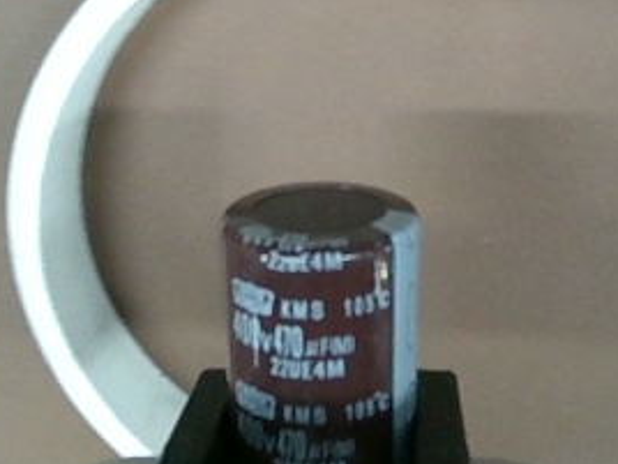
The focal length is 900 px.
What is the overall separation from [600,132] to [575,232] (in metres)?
0.03

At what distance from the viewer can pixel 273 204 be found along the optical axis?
0.14 meters

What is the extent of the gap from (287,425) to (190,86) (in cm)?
10.4

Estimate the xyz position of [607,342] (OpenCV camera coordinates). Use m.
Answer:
(0.076, 0.028, 0.227)

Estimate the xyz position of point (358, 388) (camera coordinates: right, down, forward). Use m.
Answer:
(0.007, 0.022, 0.129)

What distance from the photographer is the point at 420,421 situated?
0.477ft

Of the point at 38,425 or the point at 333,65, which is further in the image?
the point at 38,425

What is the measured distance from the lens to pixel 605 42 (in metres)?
0.19

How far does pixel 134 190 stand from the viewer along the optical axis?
225mm

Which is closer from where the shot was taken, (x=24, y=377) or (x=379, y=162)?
(x=379, y=162)

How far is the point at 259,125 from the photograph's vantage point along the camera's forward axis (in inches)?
8.40

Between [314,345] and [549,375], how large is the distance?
12.5cm

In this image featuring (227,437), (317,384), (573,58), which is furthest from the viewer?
(573,58)

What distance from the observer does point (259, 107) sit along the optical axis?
21.1 cm

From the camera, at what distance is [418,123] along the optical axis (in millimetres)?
208

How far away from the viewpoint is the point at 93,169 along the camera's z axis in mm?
223

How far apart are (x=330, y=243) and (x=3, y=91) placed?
12.7cm

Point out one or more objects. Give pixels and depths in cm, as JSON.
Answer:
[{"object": "curved white plastic clip", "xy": [51, 225], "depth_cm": 21.1}, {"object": "dark brown capacitor", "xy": [319, 349], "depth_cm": 12.6}]
